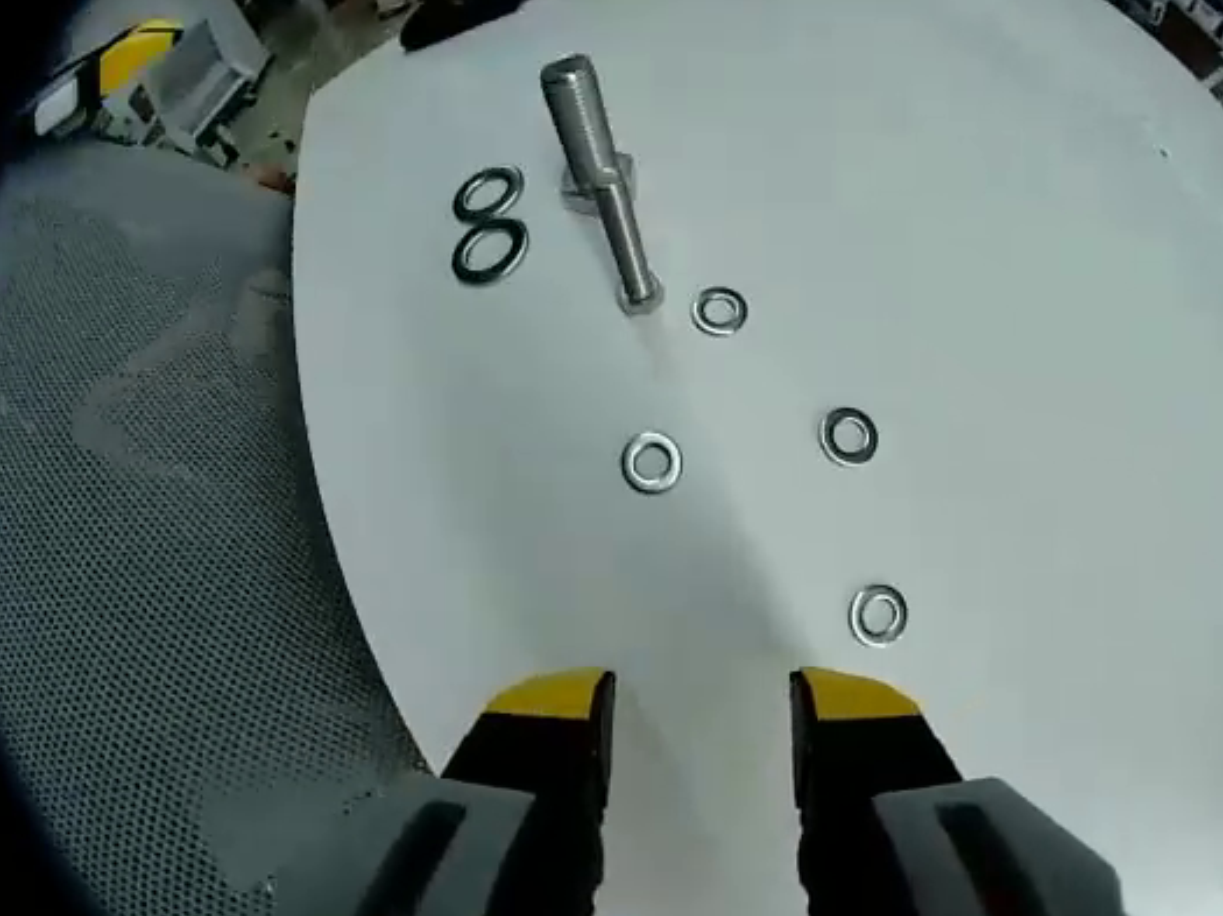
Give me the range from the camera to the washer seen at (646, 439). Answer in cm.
The camera is 16.1 centimeters from the washer seen at (646, 439).
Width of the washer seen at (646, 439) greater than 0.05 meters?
No
